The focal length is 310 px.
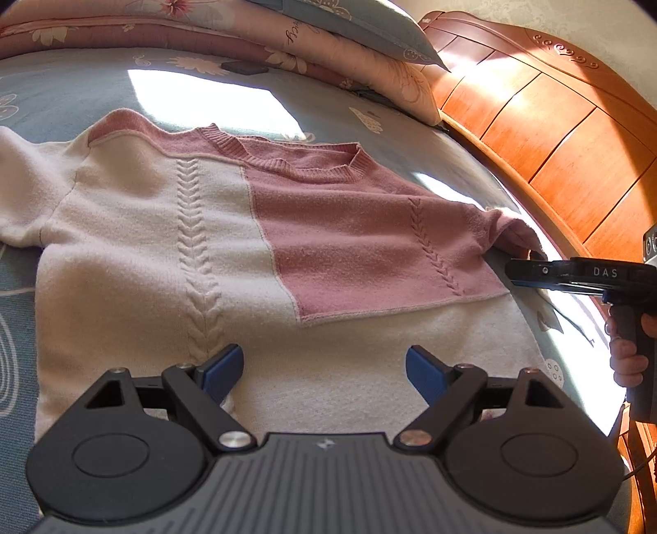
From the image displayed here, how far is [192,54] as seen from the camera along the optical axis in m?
0.556

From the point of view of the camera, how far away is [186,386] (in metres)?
0.081

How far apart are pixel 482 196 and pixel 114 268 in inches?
27.49

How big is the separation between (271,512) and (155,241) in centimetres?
18.9

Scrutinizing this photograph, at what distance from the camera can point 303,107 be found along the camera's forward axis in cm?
50.7

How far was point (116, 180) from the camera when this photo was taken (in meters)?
0.200

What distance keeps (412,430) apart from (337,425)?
0.101 metres

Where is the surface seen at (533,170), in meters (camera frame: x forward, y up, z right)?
(0.746, 0.327, 0.644)

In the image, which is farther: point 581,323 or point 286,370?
point 581,323

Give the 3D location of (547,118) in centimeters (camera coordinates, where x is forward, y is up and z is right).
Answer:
(68.8, 50.8, 71.3)

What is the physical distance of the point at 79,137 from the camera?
199mm

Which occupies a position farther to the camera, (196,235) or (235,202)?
(235,202)

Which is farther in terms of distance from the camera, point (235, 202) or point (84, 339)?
point (235, 202)

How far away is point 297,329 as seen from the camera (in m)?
0.186

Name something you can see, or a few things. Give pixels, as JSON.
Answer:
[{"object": "bed", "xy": [62, 95]}, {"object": "pink-and-cream cable-knit sweater", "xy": [263, 230]}]

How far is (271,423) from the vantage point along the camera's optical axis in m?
0.141

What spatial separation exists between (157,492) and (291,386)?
0.399 ft

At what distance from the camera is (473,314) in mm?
275
